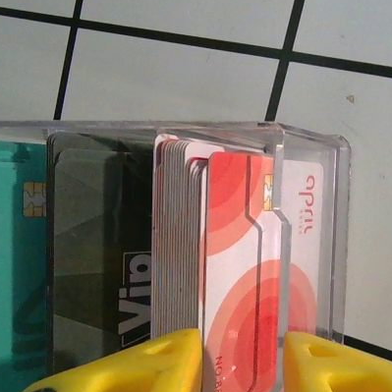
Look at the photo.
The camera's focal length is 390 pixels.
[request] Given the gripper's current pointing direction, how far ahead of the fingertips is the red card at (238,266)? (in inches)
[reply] Approx. 0.9 in.
